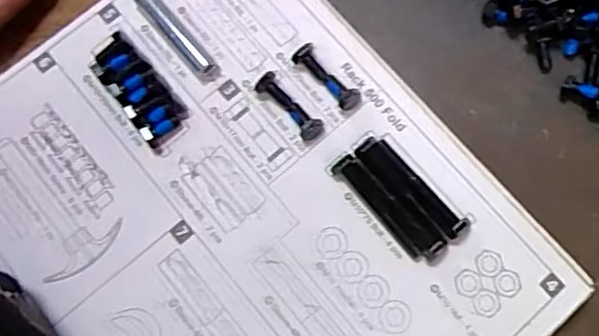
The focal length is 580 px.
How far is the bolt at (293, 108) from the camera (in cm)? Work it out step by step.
Edges: (260, 77), (319, 137)
Physical size ≈ 5.7 cm
Apparent size = √((319 - 260)² + (137 - 77)²) = 84 px
Distance = focal length × physical size / apparent size = 580 × 5.7 / 84 = 39.4 cm
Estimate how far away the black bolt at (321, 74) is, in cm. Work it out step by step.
Edges: (297, 49), (356, 107)
Physical size ≈ 5.6 cm
Apparent size = √((356 - 297)² + (107 - 49)²) = 83 px
Distance = focal length × physical size / apparent size = 580 × 5.6 / 83 = 39.1 cm
